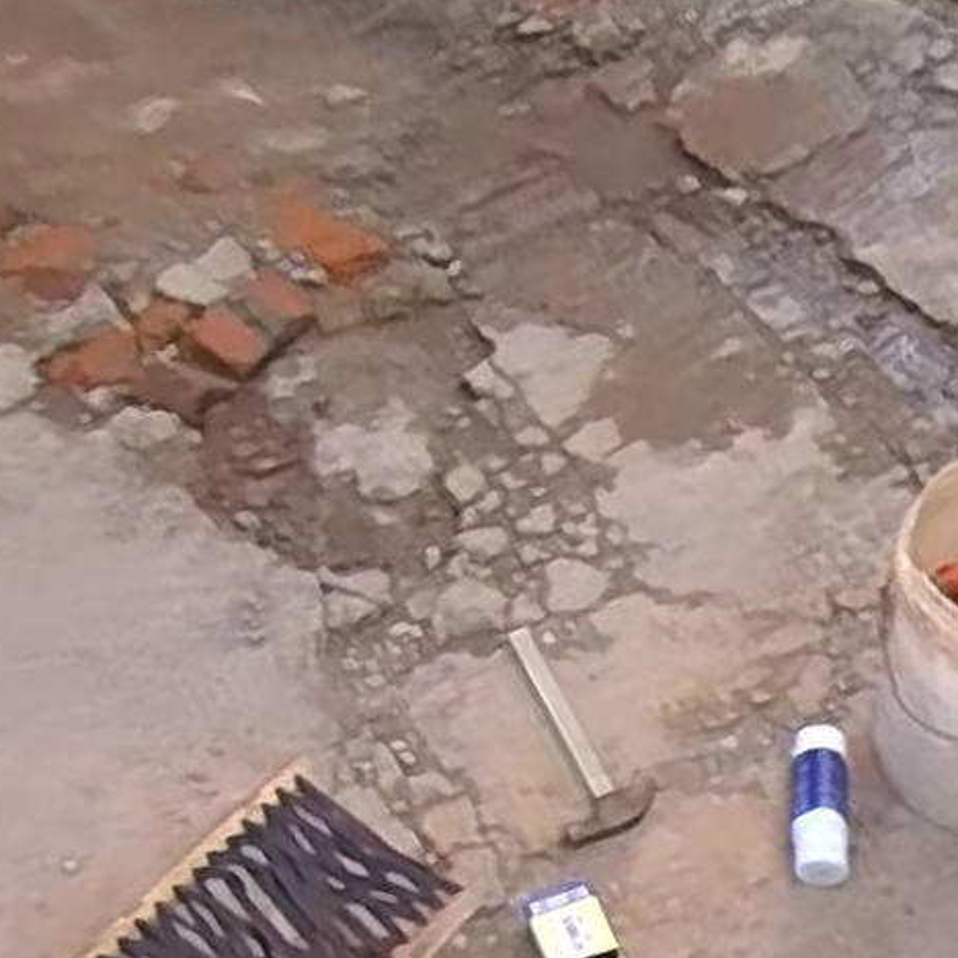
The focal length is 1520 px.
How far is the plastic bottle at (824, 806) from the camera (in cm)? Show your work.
Edge pixels: (820, 723), (820, 888)
Physical span ≈ 19.0 cm
Span in pixels = 888 - 723 = 165 px
Depth = focal length * physical span / span in pixels = 1520 * 19.0 / 165 = 175.0 cm
